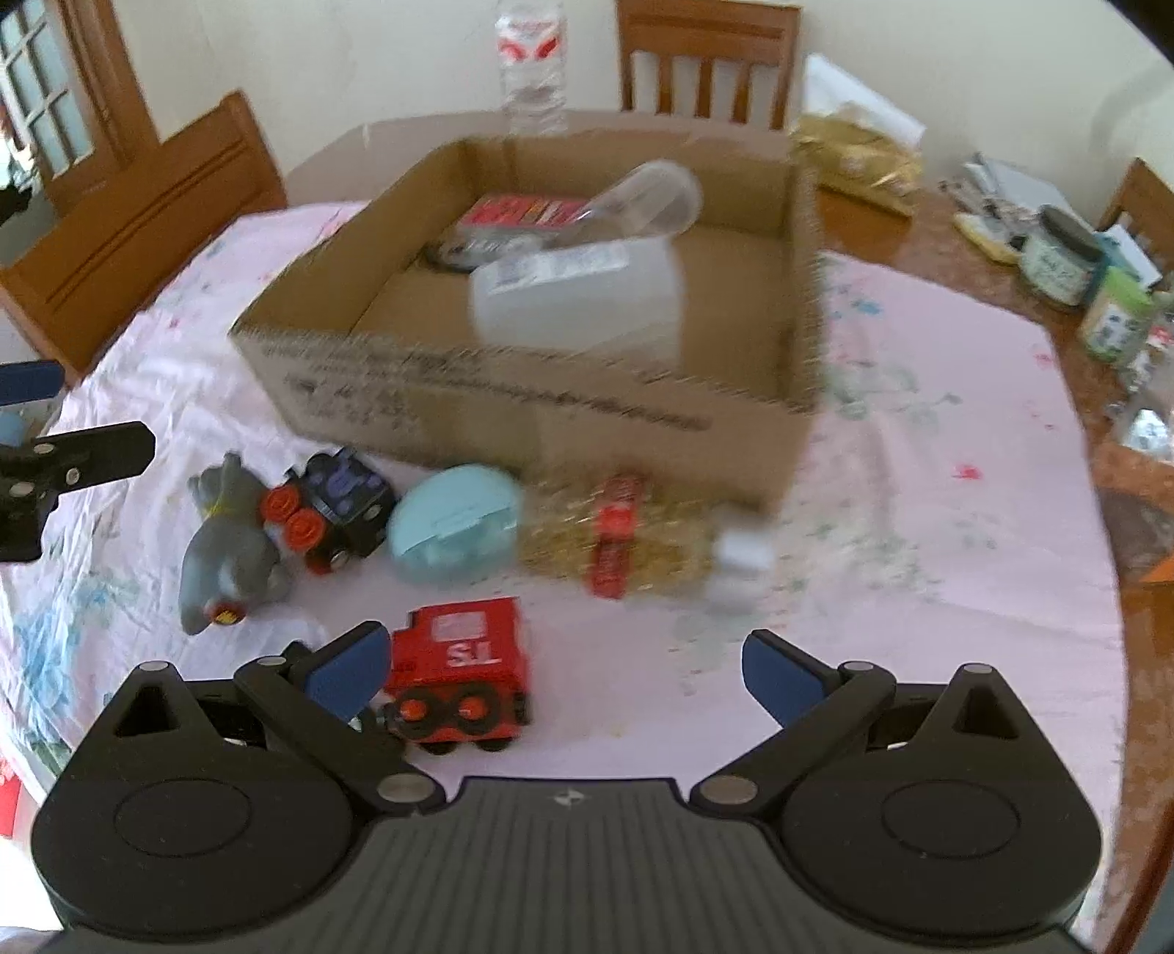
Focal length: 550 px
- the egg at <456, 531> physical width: 56 millimeters
